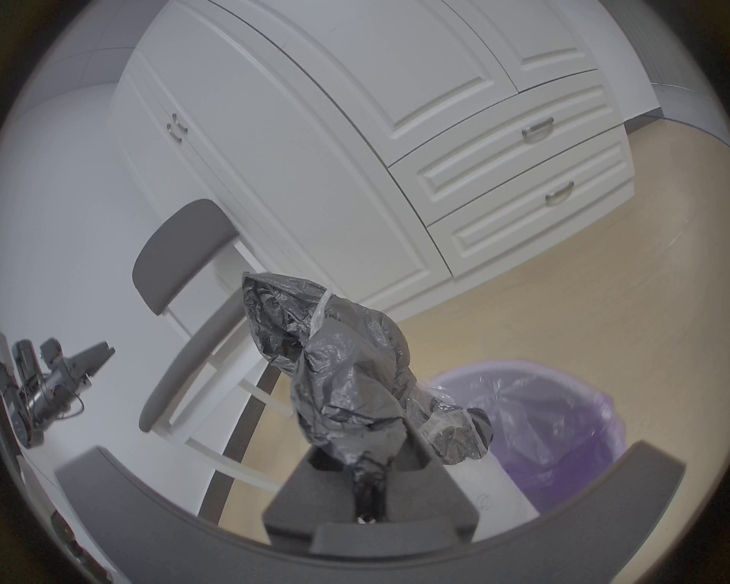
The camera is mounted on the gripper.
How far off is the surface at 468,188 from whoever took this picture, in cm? 42.1
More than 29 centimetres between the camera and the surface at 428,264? yes
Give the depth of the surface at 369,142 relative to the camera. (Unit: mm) 399
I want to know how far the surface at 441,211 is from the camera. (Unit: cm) 46.8
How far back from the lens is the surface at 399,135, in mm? 380
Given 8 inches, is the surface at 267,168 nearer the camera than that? no
